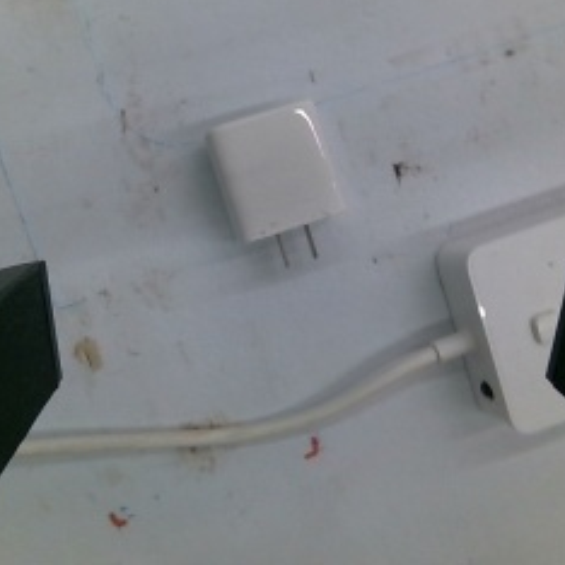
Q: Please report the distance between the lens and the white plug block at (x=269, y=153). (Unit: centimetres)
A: approx. 21.0 centimetres
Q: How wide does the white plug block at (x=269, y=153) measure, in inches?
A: approx. 1.7 inches
